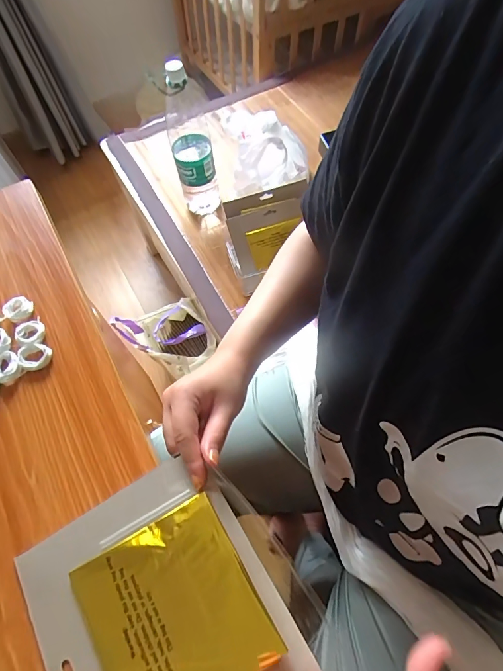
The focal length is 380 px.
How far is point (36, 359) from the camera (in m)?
0.376
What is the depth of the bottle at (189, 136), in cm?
83.8
